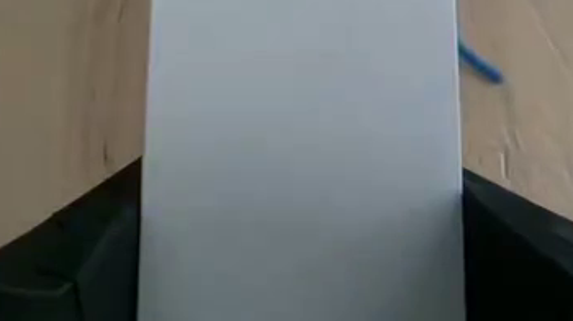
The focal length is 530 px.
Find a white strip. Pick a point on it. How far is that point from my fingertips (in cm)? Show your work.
Where the fingertips would meet: at (292, 175), depth ≈ 10.9 cm
White strip: at (300, 277), depth ≈ 7.7 cm
Ahead = object depth - fingertip depth = 7.7 - 10.9 = -3.2 cm
Right of the fingertips ≈ -0.2 cm
Down from the fingertips ≈ 1.0 cm
Straight-line distance = √(ahead² + right² + down²) = √((-3.2)² + (-0.2)² + 1.0²) = 3.4 cm
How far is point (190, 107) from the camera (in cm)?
8.2
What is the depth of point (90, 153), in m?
0.135
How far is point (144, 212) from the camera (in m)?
0.082
